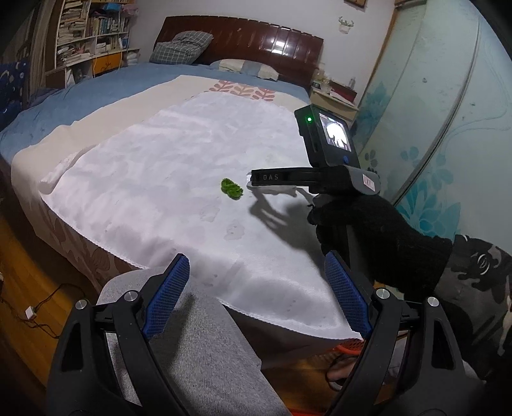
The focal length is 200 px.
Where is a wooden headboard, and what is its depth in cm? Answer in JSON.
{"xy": [249, 38], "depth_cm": 142.1}
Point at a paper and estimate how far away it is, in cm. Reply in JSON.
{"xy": [278, 191], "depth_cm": 30.8}
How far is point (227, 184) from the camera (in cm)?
27.4
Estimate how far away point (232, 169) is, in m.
0.330
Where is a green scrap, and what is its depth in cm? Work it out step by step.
Position in the image: (232, 189)
Edges: (221, 181), (241, 196)
Span in pixels = sqrt((241 - 221)^2 + (196 - 181)^2) = 25 px
Actual span ≈ 3.6 cm
Depth = focal length * actual span / span in pixels = 200 * 3.6 / 25 = 28.8 cm
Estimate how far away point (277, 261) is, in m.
0.224
